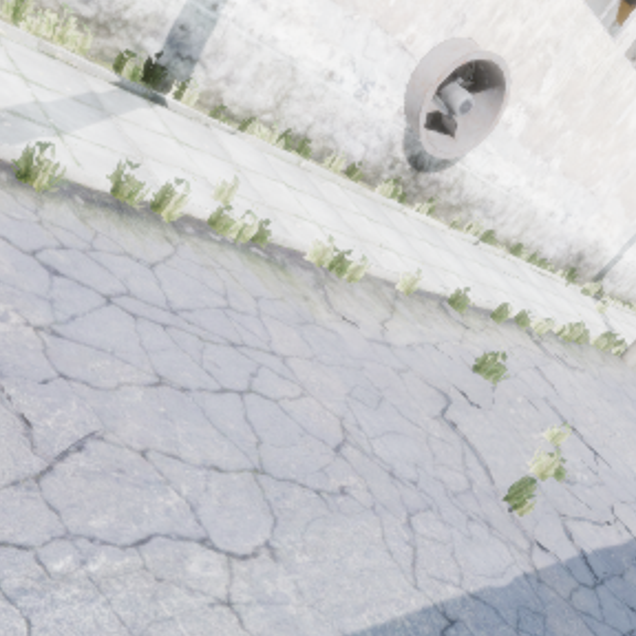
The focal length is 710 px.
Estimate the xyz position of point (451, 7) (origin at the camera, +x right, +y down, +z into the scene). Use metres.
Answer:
(2.57, -5.49, 13.85)

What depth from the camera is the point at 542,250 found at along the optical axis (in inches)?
829

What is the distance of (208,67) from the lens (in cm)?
1252

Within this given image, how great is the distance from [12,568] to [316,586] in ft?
6.65

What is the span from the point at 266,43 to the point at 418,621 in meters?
10.00

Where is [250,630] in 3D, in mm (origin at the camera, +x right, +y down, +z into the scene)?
(-437, 2043, 4507)

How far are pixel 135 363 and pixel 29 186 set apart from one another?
236cm

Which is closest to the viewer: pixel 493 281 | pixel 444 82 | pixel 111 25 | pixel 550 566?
pixel 550 566

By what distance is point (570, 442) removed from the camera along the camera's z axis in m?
10.7

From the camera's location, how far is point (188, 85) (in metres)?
12.6

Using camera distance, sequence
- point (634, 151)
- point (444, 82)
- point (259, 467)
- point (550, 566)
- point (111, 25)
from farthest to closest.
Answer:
point (634, 151) → point (444, 82) → point (111, 25) → point (550, 566) → point (259, 467)

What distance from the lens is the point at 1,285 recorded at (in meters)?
6.14

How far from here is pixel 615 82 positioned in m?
17.4

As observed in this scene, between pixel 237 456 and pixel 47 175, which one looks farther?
pixel 47 175

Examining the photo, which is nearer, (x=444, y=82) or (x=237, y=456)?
(x=237, y=456)

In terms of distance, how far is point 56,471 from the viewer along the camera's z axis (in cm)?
484

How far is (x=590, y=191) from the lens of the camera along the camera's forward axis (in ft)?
66.1

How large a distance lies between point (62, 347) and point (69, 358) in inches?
4.8

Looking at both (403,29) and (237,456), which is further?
(403,29)

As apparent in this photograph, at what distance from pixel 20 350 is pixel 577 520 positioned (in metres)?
6.67

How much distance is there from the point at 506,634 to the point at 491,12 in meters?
12.2

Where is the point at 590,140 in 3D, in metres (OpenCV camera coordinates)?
(7.18, -4.58, 18.53)

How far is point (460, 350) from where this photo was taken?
11.1m
